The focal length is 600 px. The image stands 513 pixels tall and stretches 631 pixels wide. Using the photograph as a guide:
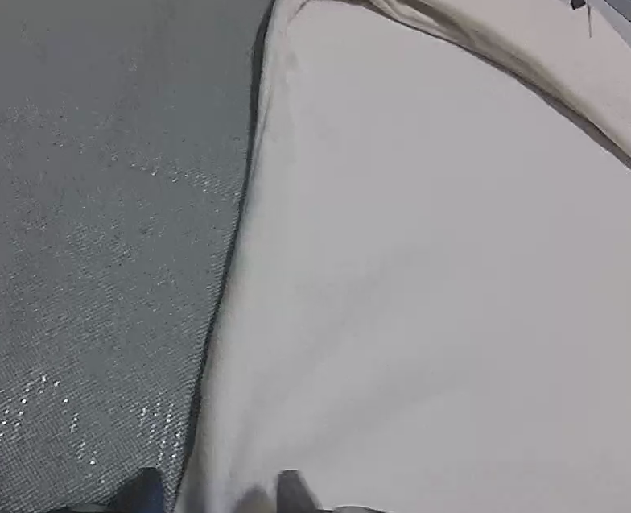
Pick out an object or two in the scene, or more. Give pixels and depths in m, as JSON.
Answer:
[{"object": "white T-shirt", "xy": [442, 250], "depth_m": 0.266}]

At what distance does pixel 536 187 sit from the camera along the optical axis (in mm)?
333

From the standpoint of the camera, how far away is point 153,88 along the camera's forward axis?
23.3cm

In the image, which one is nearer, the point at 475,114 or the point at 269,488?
the point at 269,488

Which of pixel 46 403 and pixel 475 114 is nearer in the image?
pixel 46 403

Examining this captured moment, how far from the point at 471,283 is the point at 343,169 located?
0.076m

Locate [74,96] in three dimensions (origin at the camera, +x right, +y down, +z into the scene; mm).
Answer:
(-90, -64, 213)

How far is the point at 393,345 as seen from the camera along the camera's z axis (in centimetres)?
22.8

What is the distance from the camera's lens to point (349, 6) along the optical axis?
327 millimetres

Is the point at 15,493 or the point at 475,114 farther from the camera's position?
the point at 475,114

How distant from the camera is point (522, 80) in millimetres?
392

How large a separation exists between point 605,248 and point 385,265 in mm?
185

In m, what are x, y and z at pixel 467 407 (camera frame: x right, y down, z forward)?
(0.063, 0.059, 0.234)

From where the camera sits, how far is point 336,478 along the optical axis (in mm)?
191

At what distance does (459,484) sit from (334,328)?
78 millimetres

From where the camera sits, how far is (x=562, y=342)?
0.284 m

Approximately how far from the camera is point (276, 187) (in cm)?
23.5

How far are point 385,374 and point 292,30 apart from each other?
0.176m
